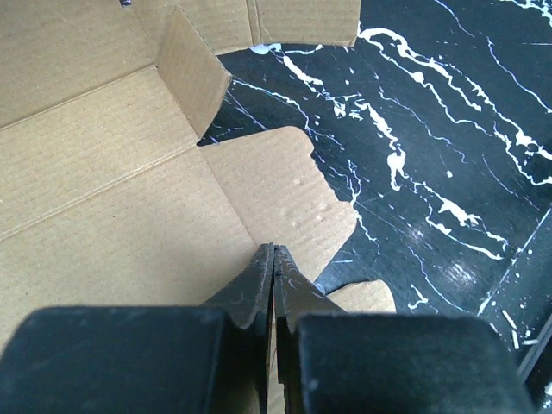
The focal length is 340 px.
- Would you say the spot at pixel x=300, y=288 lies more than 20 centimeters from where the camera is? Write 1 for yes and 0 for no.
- 0
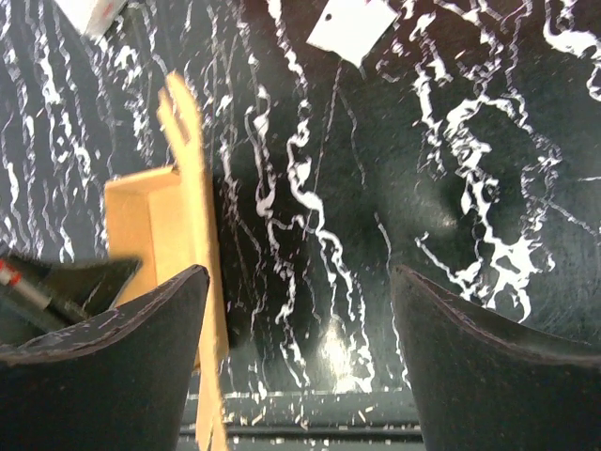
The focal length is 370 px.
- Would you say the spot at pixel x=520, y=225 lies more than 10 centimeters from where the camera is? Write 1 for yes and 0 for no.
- 1
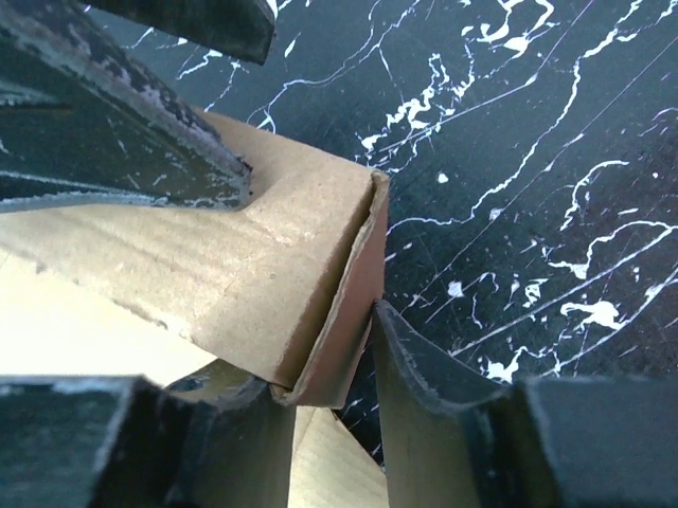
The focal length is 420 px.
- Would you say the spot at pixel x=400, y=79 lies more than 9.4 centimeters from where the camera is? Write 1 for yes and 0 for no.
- 1
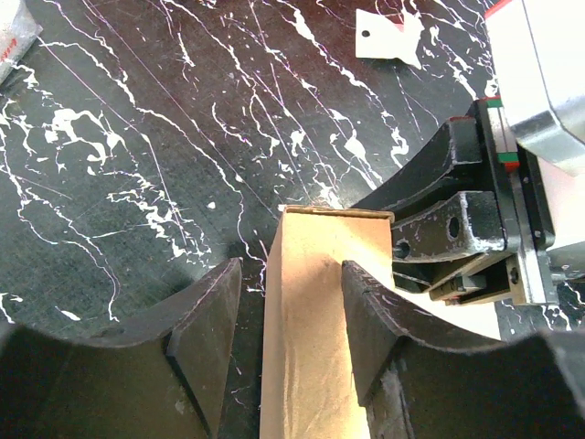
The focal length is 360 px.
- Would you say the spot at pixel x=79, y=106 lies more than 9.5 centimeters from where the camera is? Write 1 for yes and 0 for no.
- 1
